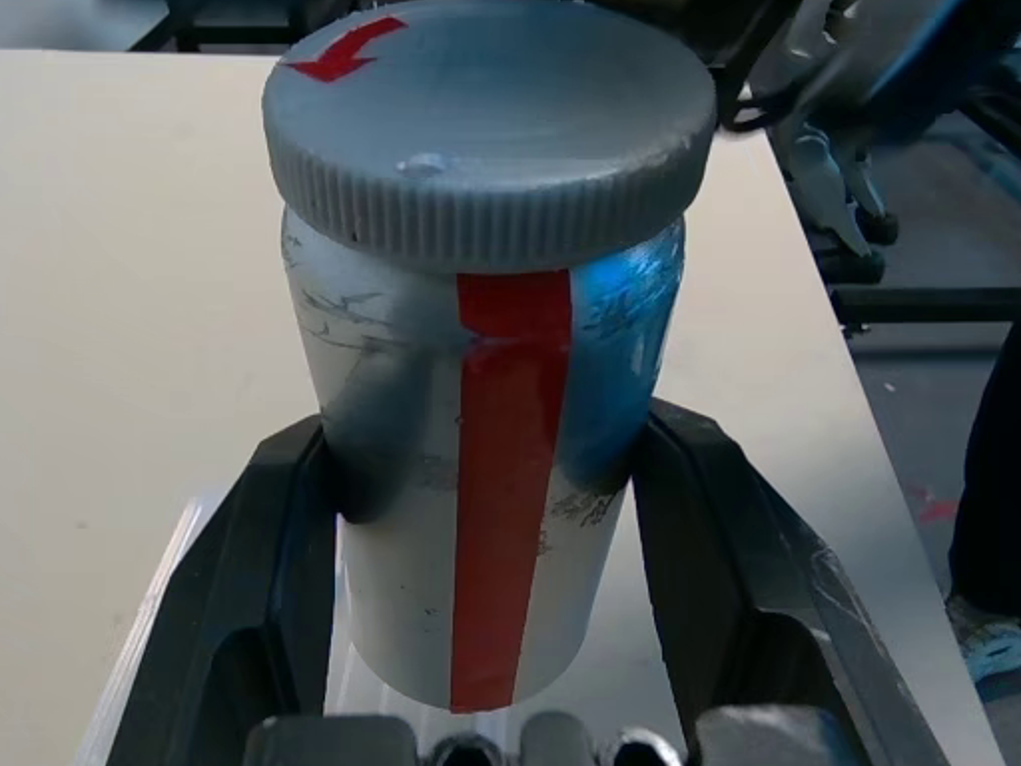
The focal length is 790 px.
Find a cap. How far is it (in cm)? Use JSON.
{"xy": [489, 132], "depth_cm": 7.9}
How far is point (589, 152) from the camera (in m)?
0.076
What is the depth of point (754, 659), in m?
0.081
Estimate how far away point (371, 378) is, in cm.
9.2
